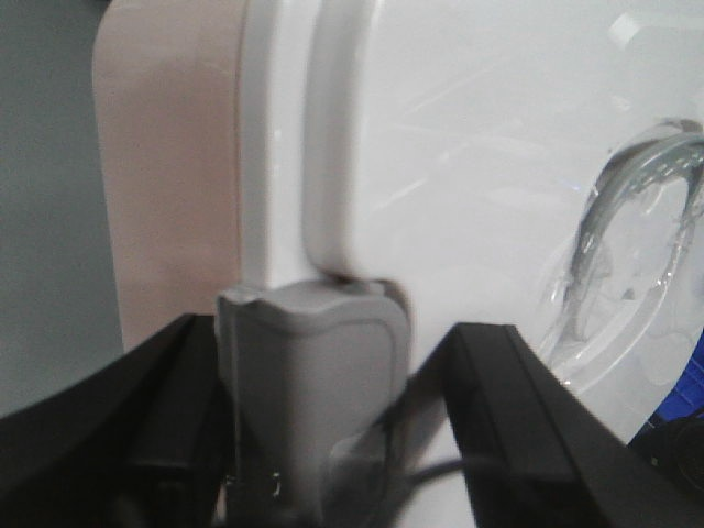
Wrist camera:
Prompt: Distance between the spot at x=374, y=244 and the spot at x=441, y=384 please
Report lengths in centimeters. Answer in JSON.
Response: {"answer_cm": 4.1}

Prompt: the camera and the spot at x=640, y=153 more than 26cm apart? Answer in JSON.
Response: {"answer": false}

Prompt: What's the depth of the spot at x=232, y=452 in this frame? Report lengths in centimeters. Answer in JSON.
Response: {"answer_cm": 10.0}

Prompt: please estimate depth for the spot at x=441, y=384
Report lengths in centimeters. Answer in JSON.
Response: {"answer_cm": 11.7}

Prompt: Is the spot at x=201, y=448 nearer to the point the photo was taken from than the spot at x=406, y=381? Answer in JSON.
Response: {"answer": true}

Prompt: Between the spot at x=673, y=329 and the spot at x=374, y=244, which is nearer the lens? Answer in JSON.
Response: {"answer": "spot at x=374, y=244"}

